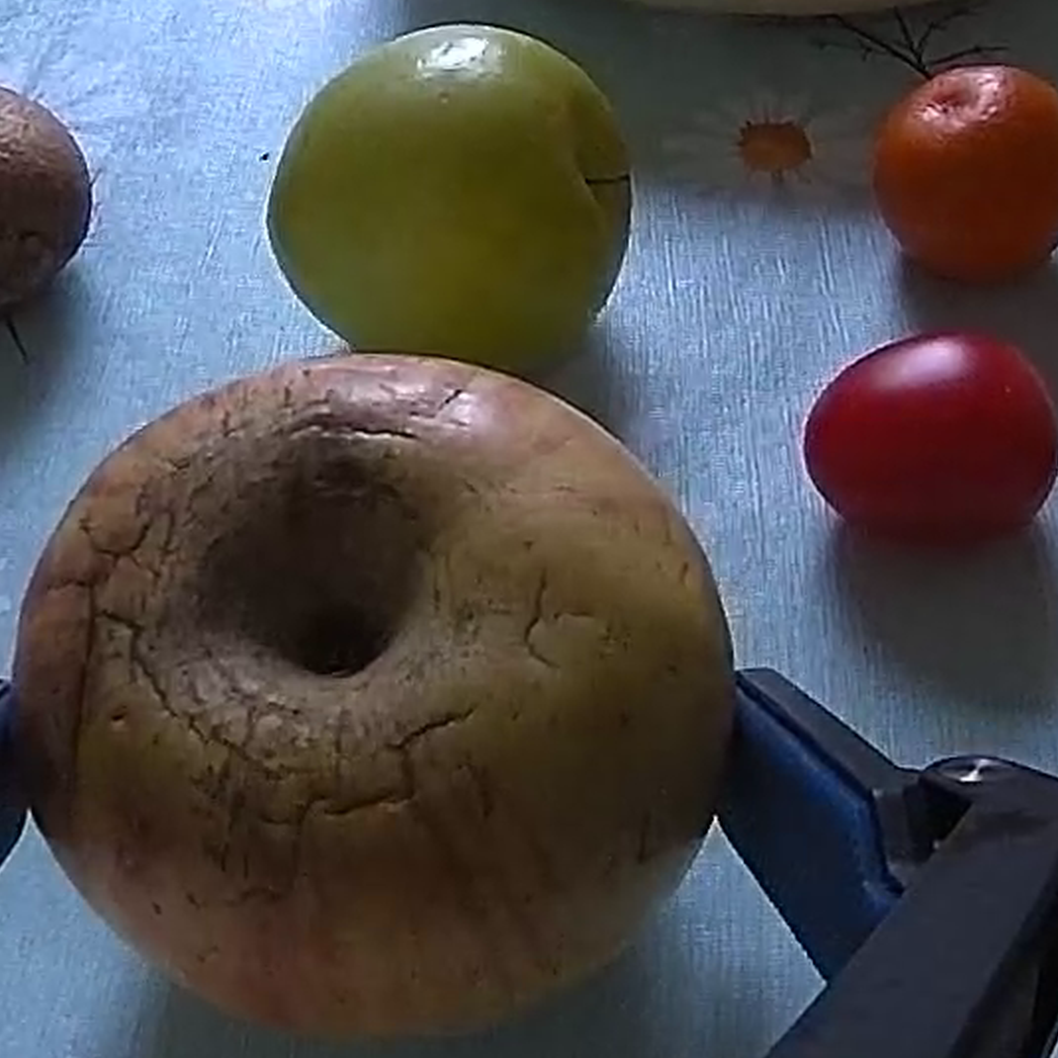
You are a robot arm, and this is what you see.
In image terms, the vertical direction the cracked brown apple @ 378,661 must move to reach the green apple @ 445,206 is up.
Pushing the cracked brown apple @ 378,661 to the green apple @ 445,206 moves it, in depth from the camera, farther
